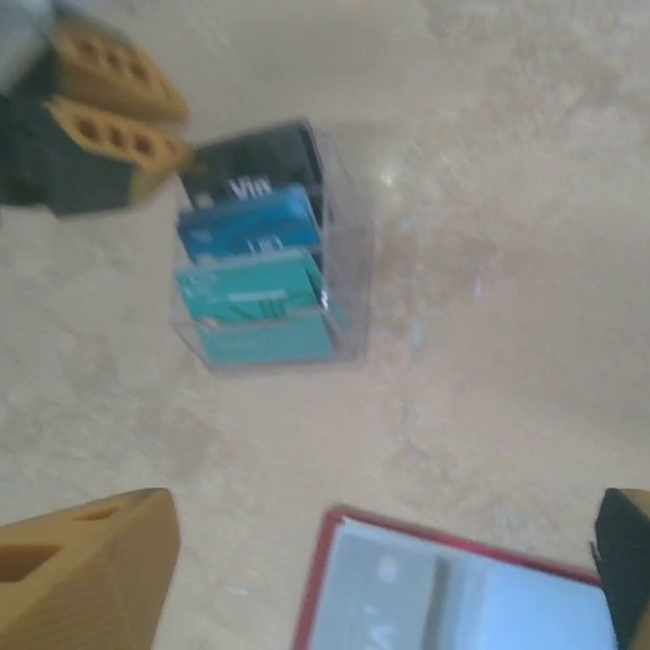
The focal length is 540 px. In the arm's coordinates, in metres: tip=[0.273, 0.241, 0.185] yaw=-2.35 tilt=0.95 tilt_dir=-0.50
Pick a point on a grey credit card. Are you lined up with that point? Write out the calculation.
Grey credit card: at (378, 595)
Where the gripper would land if lowered vertically: (531, 545)
Error right in the image ≈ -0.072 m
Error up in the image ≈ -0.021 m
Image right, in the arm's axes = (cos(yaw), sin(yaw)) = (cos(-2.35), sin(-2.35)) = (-0.703, -0.711)
Image up, in the arm's axes = (-sin(yaw), cos(yaw)) = (0.711, -0.703)
Move = error right · image right + error up · image up = -0.072 · (-0.703, -0.711) + (-0.021) · (0.711, -0.703) = (0.036, 0.066) m
New position = tip + move = (0.273, 0.241) + (0.036, 0.066) = (0.309, 0.307) m
Distance to move = √(0.036² + 0.066²) = 0.075 m
Lined up (within 0.02 m)? 0.075 ≥ 0.02, so no
